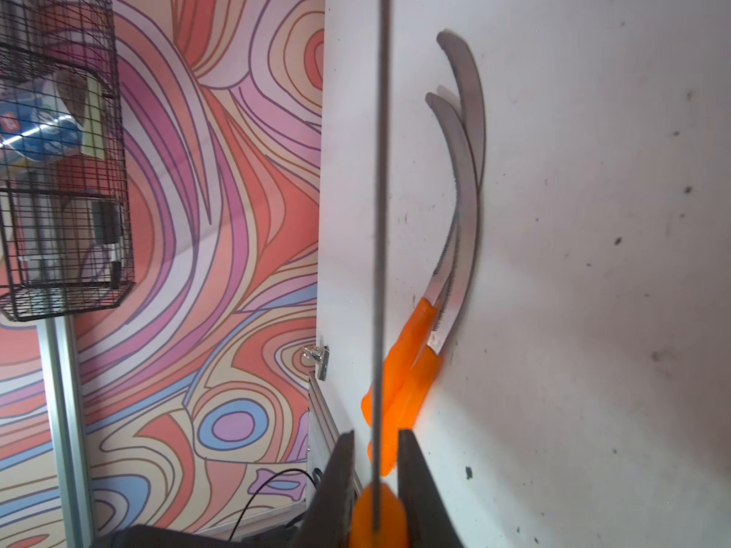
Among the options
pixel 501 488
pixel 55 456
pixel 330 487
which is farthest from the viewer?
pixel 55 456

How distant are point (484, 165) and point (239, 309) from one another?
49.3cm

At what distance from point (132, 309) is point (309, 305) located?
0.273 meters

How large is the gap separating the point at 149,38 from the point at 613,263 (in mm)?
604

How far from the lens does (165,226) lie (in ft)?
1.621

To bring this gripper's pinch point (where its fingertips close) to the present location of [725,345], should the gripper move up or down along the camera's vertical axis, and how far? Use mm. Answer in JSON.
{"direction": "up", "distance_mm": 31}

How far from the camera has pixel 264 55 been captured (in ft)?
1.635

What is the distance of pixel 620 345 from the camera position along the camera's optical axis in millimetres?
109

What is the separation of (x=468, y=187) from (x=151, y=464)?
0.670 m

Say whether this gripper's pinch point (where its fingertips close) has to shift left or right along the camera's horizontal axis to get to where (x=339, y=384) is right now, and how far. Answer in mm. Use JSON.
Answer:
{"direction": "left", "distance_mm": 41}

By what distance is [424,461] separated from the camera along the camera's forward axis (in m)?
0.078

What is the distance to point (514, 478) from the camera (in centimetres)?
15.5

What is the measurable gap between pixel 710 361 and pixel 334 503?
4.51 inches

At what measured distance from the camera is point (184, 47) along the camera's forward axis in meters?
0.463

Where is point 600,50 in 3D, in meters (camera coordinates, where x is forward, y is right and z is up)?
(0.115, 0.092, 0.081)

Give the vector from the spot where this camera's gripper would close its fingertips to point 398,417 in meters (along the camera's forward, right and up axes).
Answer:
(0.150, 0.021, -0.057)

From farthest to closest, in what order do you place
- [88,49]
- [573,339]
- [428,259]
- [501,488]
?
[88,49]
[428,259]
[501,488]
[573,339]

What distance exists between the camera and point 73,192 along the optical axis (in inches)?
16.04

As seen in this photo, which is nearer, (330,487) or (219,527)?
(330,487)

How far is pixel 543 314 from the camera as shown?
0.139 metres

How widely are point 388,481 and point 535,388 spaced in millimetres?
187

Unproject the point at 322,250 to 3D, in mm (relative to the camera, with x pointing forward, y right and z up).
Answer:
(513, -70, 36)

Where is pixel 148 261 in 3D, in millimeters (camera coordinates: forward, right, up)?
(493, -336, 17)

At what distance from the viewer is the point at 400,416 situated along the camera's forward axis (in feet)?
0.797

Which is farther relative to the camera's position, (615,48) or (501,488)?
(501,488)

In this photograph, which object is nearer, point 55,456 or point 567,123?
point 567,123

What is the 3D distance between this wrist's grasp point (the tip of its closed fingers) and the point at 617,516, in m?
0.098
